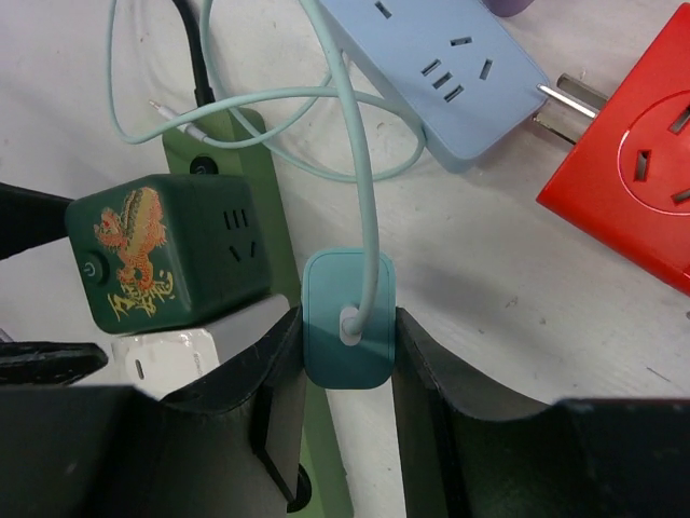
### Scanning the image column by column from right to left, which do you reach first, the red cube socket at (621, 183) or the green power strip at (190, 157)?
The red cube socket

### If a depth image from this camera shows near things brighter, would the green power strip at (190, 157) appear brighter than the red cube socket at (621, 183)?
No

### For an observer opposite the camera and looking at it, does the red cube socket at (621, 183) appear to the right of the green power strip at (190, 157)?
No

